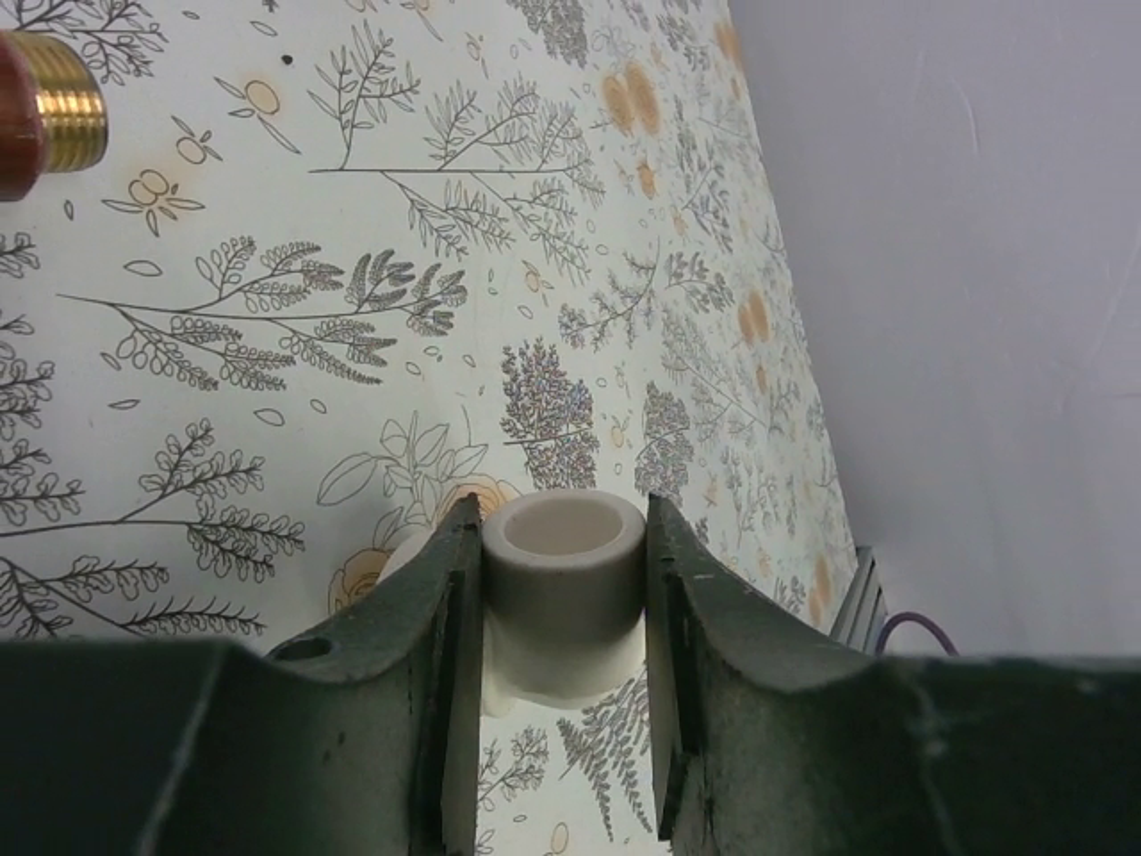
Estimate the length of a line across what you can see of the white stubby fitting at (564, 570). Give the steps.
Physical span ≈ 4.1 cm
Edges: (564, 491), (564, 707)
Span in the image = 707 - 491 = 216 px
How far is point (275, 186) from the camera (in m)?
0.16
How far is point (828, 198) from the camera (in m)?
0.65
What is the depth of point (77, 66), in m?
0.11
